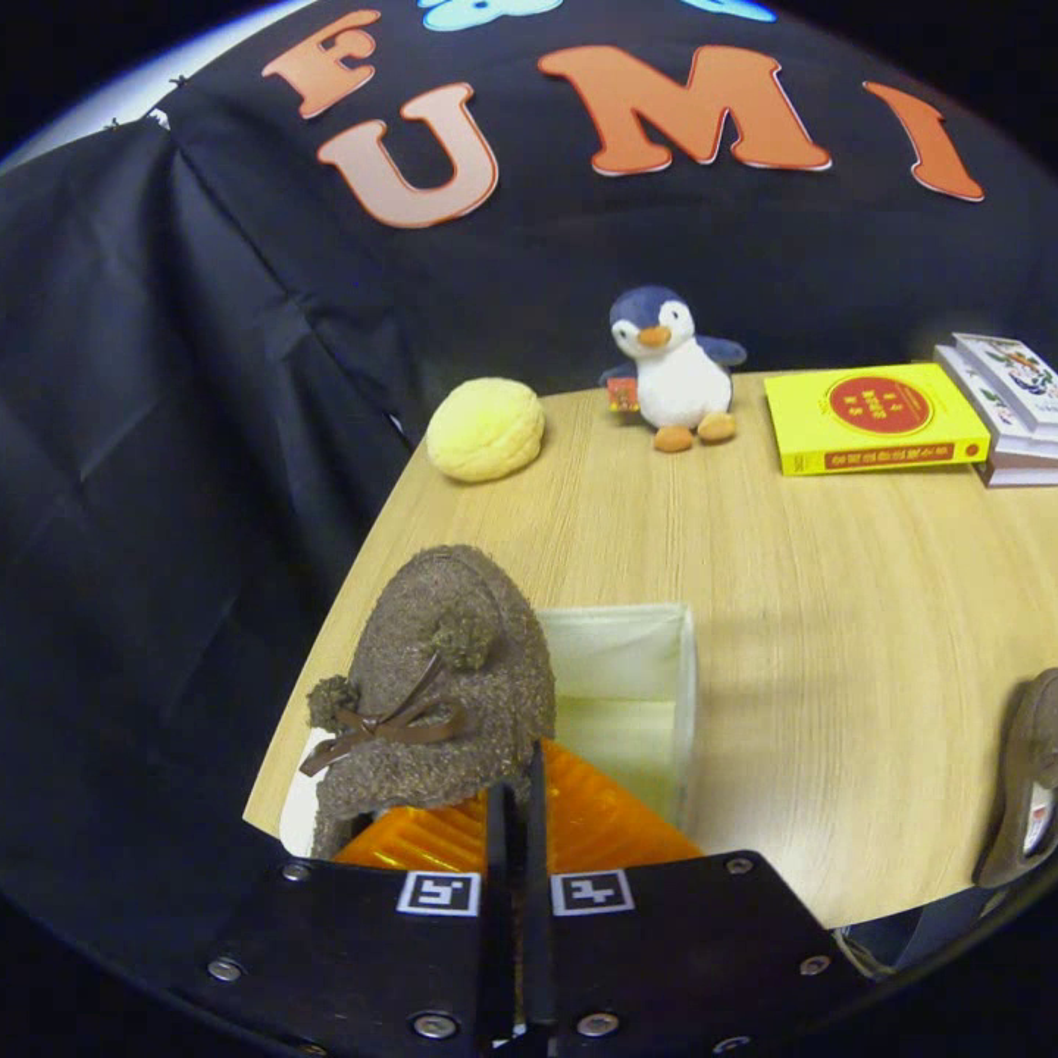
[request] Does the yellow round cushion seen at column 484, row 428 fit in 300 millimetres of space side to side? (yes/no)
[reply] Yes
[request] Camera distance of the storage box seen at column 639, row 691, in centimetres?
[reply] 34.2 centimetres
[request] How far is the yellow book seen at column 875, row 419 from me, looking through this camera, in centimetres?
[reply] 41.6 centimetres
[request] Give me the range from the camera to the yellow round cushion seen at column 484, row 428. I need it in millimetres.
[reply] 581 millimetres
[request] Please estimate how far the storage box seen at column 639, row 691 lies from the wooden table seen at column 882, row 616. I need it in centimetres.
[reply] 23.7 centimetres
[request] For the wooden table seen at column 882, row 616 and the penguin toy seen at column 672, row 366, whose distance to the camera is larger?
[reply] The penguin toy
